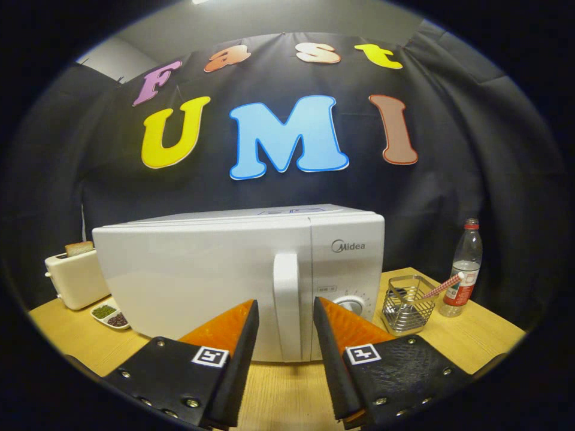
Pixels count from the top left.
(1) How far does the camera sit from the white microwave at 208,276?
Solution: 169 millimeters
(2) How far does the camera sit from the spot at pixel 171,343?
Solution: 61 millimeters
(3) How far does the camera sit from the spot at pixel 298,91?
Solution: 517 millimeters
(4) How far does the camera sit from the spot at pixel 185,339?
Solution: 74 millimeters
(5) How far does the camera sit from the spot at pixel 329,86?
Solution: 509 millimeters
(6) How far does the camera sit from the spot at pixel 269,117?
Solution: 524 millimeters
